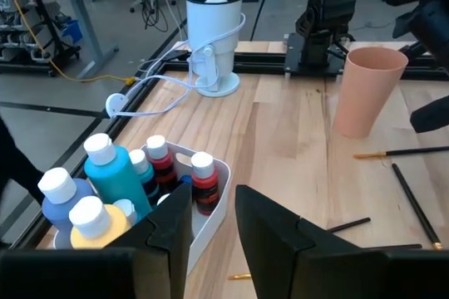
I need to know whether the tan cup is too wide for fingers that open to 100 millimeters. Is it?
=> No
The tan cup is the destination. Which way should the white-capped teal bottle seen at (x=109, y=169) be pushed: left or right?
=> right
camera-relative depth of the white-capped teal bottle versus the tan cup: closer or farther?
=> closer
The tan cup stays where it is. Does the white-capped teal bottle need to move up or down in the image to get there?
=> up
